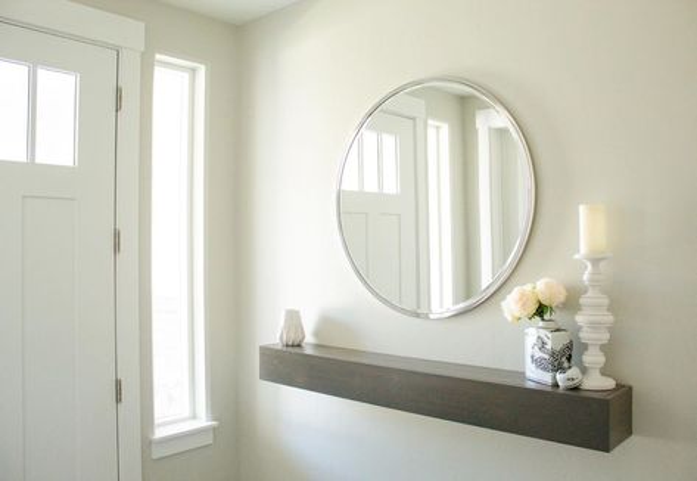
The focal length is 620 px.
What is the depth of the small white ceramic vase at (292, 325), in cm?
257.8
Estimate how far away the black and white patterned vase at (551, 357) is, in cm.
178.0
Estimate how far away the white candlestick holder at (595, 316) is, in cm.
174.9
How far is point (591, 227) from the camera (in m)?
1.73
